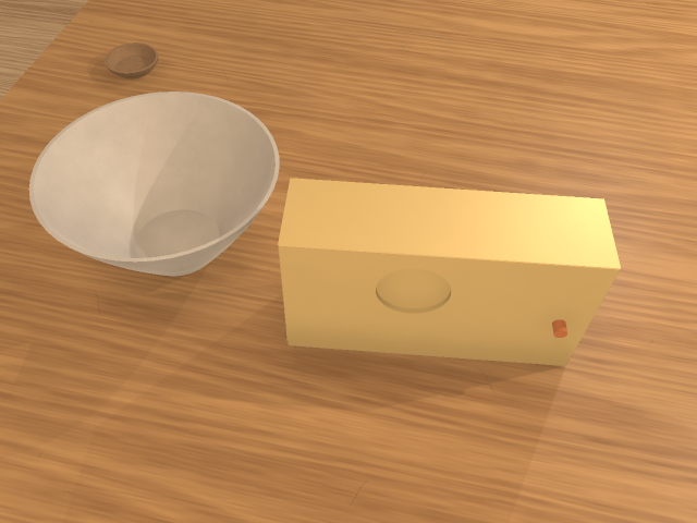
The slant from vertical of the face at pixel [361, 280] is 0°.
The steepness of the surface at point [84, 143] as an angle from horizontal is 61°.
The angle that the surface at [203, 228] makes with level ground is 0°.
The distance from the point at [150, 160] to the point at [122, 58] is 21 cm.
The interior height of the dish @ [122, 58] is 1 cm.
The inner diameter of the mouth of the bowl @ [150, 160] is 16 cm.
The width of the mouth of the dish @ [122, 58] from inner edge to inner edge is 5 cm.
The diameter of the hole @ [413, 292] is 5 cm.
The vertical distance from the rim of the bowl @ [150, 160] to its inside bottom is 8 cm.
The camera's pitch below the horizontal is 51°.
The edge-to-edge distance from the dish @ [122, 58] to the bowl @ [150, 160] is 15 cm.
